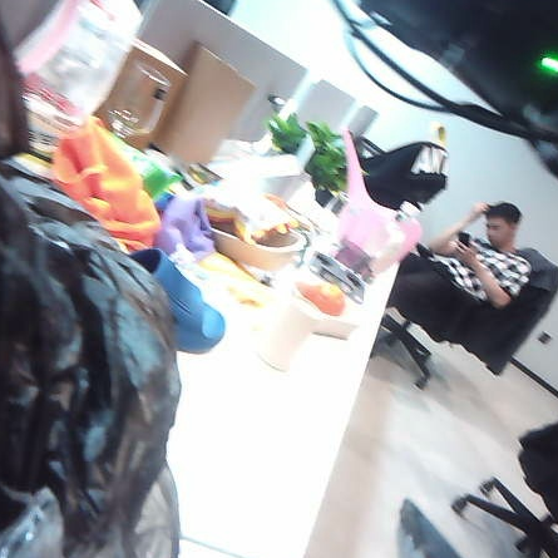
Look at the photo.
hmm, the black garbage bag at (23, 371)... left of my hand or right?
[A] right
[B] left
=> B
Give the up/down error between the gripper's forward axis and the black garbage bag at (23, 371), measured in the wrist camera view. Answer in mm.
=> 2 millimeters up.
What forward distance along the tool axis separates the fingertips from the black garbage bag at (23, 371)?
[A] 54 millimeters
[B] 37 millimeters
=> B
